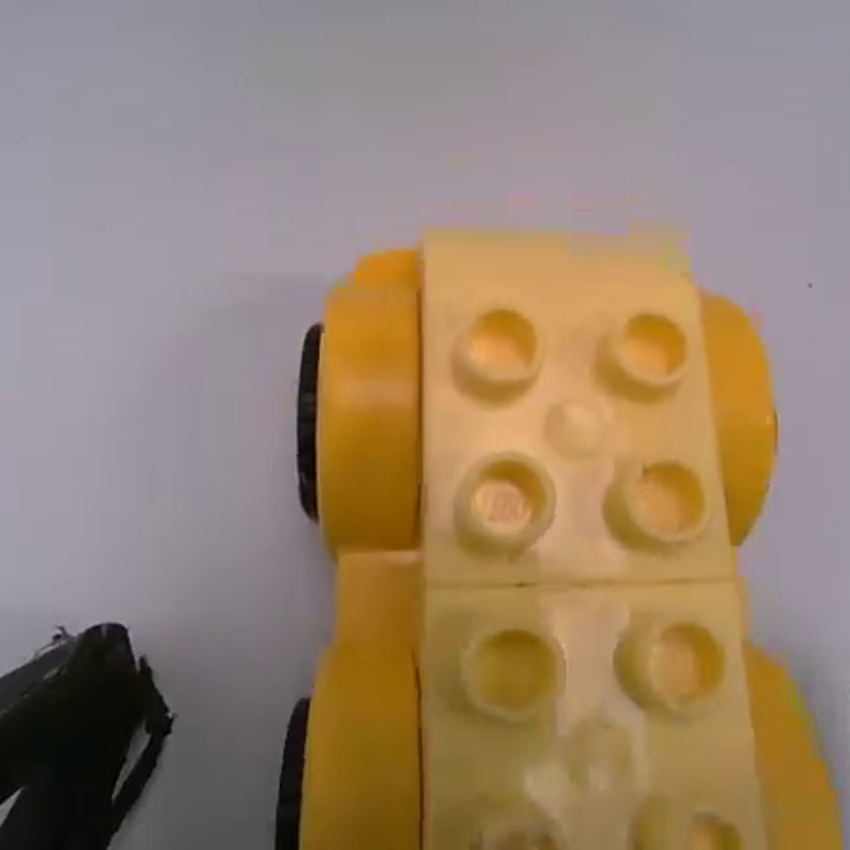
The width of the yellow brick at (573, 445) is 3 cm.
